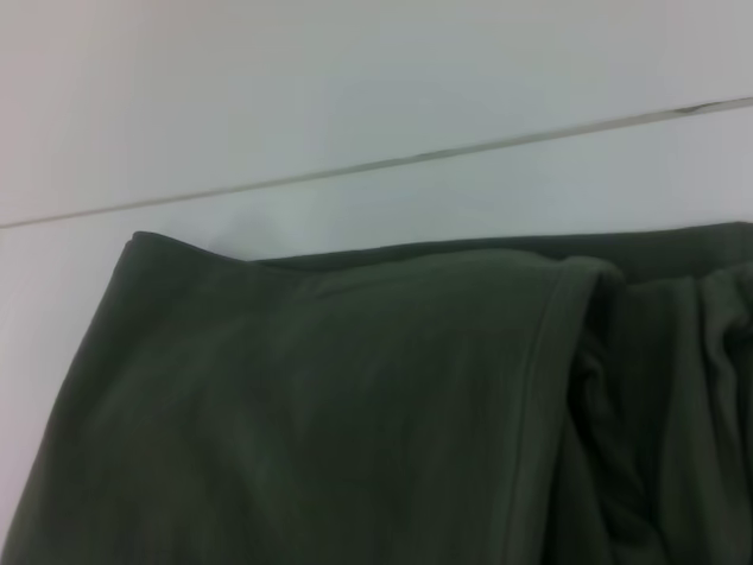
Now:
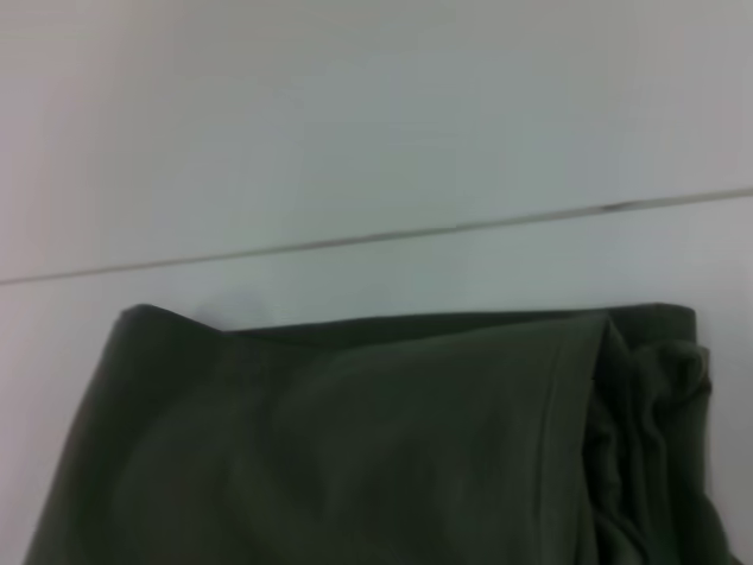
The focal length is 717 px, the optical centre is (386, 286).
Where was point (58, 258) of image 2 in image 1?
[97, 195]
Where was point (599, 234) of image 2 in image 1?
[674, 142]
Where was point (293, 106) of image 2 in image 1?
[332, 25]
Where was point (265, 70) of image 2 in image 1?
out of view
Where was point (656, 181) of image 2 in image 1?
[738, 81]
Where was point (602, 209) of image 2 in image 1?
[677, 115]
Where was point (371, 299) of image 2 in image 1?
[421, 224]
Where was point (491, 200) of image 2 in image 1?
[550, 112]
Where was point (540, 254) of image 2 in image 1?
[608, 168]
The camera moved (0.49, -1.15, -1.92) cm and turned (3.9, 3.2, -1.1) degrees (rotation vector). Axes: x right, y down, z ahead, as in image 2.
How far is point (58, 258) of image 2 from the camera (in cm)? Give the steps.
Same point in image 1: (97, 195)
Lens distortion: small
Corrected for the turn = (97, 195) rotated by (-3.9, -3.2, 1.1) degrees = (53, 237)
Disparity in y = 237 - 258 = -21 px
Pixels from centre = 237 - 286 = -49 px
Depth = (focal length * move down - pixels from centre * move ahead) / disparity = (717 * (-1.15) - (-49) * (-1.92)) / (-21) = (-824.55 - 94.08) / (-21) = -918.63 / (-21) = 43.7 cm
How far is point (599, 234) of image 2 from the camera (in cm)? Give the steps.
Same point in image 1: (674, 142)
Lens distortion: small
Corrected for the turn = (674, 142) rotated by (-3.9, -3.2, 1.1) degrees = (628, 200)
Disparity in y = 200 - 234 = -34 px
Pixels from centre = 200 - 286 = -86 px
Depth = (focal length * move down - pixels from centre * move ahead) / disparity = (717 * (-1.15) - (-86) * (-1.92)) / (-34) = (-824.55 - 165.12) / (-34) = -989.67 / (-34) = 29.1 cm
